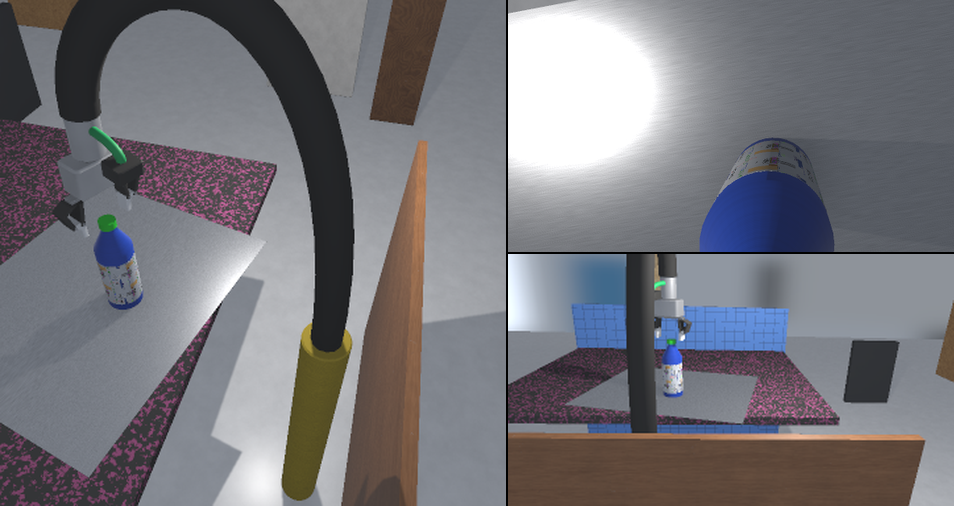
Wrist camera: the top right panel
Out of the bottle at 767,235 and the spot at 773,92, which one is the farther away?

The spot at 773,92

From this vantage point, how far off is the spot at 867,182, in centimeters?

32 centimeters

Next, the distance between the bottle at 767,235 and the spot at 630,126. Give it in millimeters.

204 millimeters

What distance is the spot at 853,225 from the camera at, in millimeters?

326 millimeters

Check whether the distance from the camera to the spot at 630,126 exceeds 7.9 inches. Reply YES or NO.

YES

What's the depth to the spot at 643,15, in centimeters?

33 centimeters

